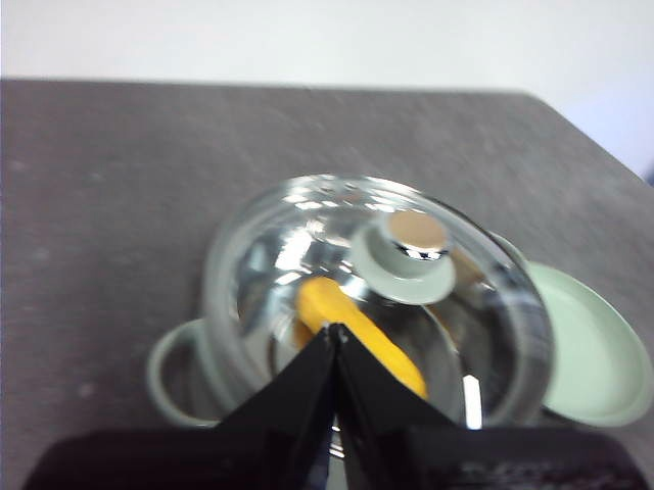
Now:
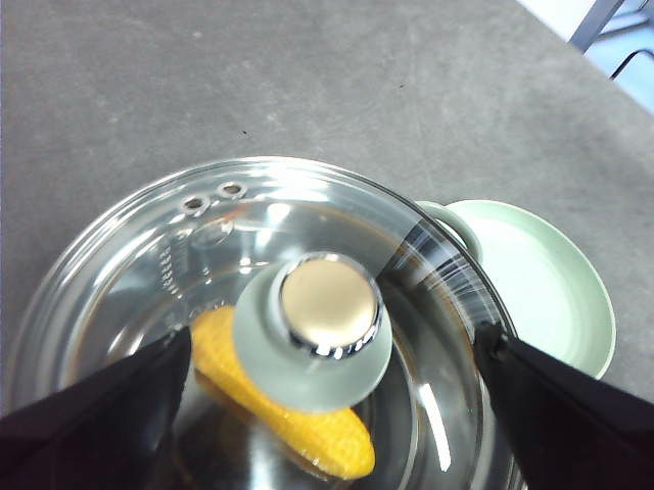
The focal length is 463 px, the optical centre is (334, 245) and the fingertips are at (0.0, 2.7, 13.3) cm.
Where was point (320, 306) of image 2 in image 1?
[411, 234]
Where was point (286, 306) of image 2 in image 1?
[391, 231]
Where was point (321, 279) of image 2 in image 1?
[412, 221]
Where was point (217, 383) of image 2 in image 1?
[310, 326]
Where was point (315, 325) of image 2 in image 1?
[407, 242]
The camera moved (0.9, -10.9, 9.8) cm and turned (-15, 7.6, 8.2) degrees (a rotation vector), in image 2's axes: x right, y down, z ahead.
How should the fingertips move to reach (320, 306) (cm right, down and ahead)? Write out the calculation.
In image 1: (411, 234)
Lens distortion: small
Without the rotation = (411, 234) rotated by (15, -7.6, -8.2) degrees = (339, 103)
Shift in y = 103 - 306 = -203 px
Pixels from centre = 103 - 245 = -142 px
Depth = (focal length * move down - pixels from centre * move ahead) / shift = (463 * (-10.9) - (-142) * 9.8) / (-203) = (-5046.7 - (-1391.6)) / (-203) = -3655.1 / (-203) = 18.0 cm
Right of the camera = (x - centre x) * depth / focal length = (320 - 334) * 18.0 / 463 = -0.5 cm
Down from the camera = (y - centre y) * depth / focal length = (306 - 245) * 18.0 / 463 = 2.4 cm
Offset = (right, down, depth) - fingertips = (-0.5, 2.4, 18.0) - (0.0, 2.7, 13.3) = (-0.5, -0.3, 4.7) cm
Is that point where the fingertips would close? no
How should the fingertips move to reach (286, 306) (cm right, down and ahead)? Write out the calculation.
In image 1: (391, 231)
Lens distortion: small
Without the rotation = (391, 231) rotated by (15, -7.6, -8.2) degrees = (319, 103)
Shift in y = 103 - 306 = -203 px
Pixels from centre = 103 - 245 = -142 px
Depth = (focal length * move down - pixels from centre * move ahead) / shift = (463 * (-10.9) - (-142) * 9.8) / (-203) = (-5046.7 - (-1391.6)) / (-203) = -3655.1 / (-203) = 18.0 cm
Right of the camera = (x - centre x) * depth / focal length = (286 - 334) * 18.0 / 463 = -1.9 cm
Down from the camera = (y - centre y) * depth / focal length = (306 - 245) * 18.0 / 463 = 2.4 cm
Offset = (right, down, depth) - fingertips = (-1.9, 2.4, 18.0) - (0.0, 2.7, 13.3) = (-1.9, -0.3, 4.7) cm
Is that point where the fingertips would close? no
